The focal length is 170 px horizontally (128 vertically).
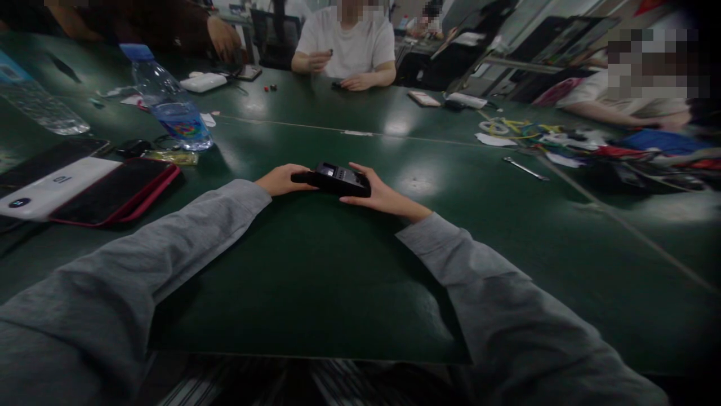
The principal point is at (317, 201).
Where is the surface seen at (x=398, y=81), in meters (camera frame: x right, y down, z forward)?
(0.922, -1.818, 1.994)

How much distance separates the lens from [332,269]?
252mm

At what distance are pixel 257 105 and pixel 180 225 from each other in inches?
31.29

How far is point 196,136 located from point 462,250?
528 mm

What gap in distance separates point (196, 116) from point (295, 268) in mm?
412

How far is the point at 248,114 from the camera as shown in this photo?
0.737 m

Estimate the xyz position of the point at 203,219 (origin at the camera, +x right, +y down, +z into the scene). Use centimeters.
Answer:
(-15.2, 3.1, 23.2)

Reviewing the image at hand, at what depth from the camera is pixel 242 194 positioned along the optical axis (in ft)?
0.856

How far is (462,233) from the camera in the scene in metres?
0.237

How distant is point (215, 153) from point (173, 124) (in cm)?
10.2

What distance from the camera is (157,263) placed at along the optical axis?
0.636 feet

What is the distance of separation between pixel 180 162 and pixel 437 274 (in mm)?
521

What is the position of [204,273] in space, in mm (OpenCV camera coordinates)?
(-147, 122, 225)

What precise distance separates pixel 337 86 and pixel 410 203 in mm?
816

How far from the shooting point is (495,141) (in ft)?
1.909

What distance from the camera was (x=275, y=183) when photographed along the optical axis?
29.8cm

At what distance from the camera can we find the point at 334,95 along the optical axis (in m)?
0.879

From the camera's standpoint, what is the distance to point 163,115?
0.322 metres
